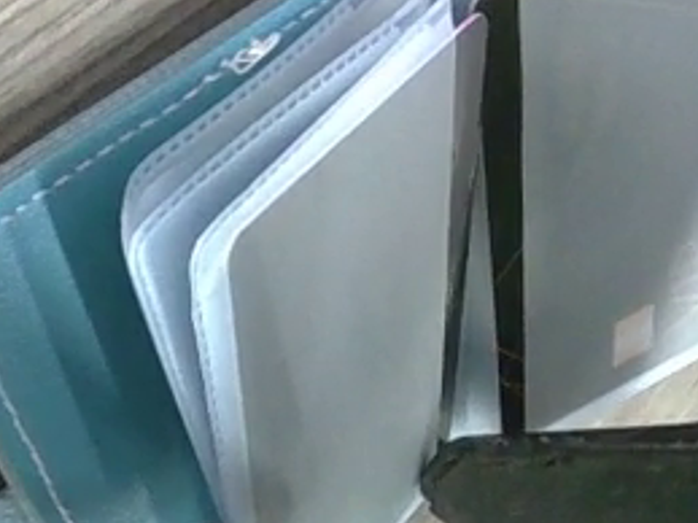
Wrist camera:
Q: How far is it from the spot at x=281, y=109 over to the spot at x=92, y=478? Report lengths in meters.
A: About 0.050 meters, straight-line.
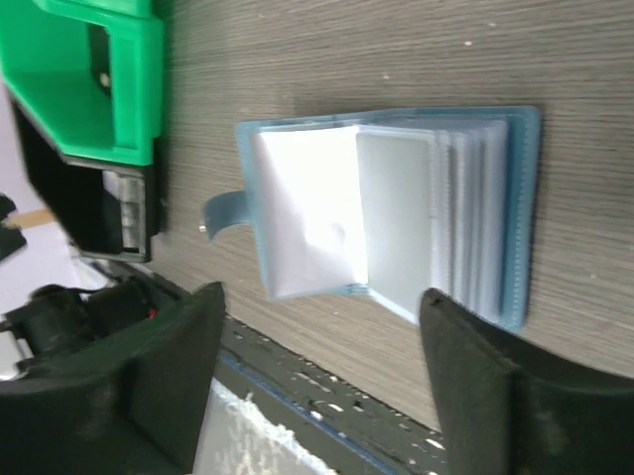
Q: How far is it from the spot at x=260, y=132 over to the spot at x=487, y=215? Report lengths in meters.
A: About 0.119 meters, straight-line.
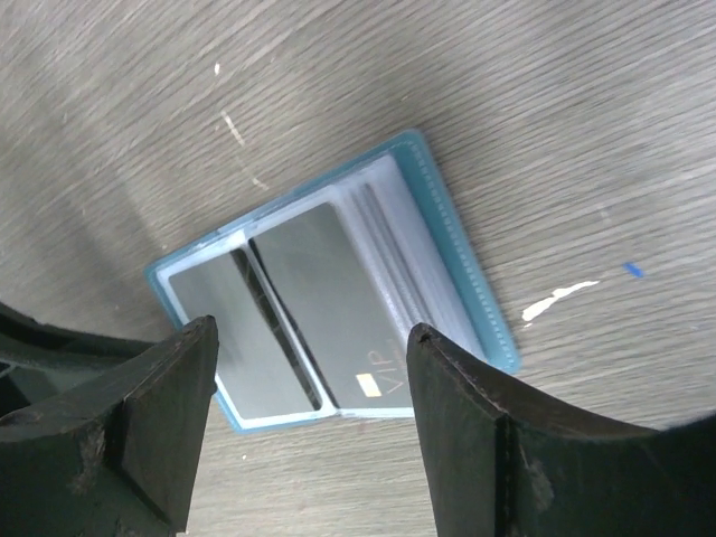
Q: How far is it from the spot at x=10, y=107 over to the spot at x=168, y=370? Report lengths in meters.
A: About 0.228 meters, straight-line.
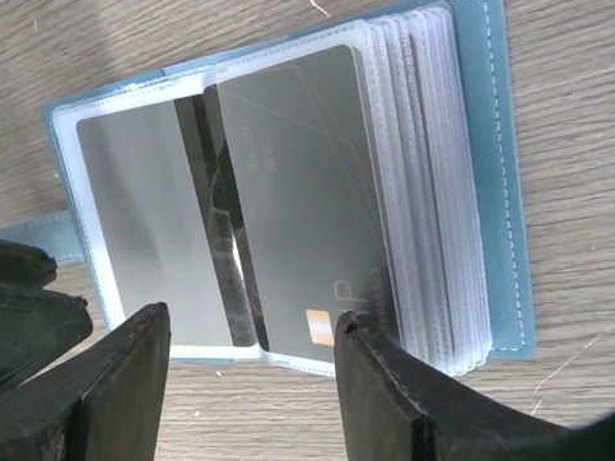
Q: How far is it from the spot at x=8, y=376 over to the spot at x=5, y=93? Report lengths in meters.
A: About 0.121 meters, straight-line.
